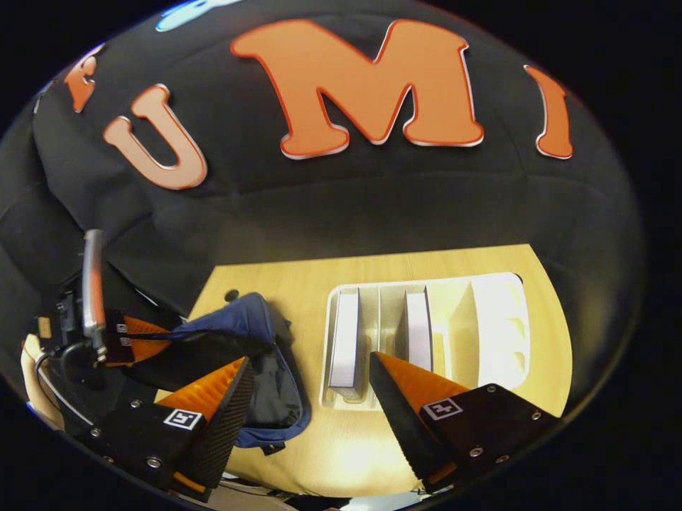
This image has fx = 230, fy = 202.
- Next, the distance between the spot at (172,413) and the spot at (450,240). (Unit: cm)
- 68.4cm
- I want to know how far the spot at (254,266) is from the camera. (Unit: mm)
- 728mm
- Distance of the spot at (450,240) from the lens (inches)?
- 23.9in
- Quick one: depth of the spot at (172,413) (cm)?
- 5.1cm
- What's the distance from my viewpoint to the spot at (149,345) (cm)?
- 20.8cm
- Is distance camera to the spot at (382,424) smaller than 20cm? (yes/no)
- No
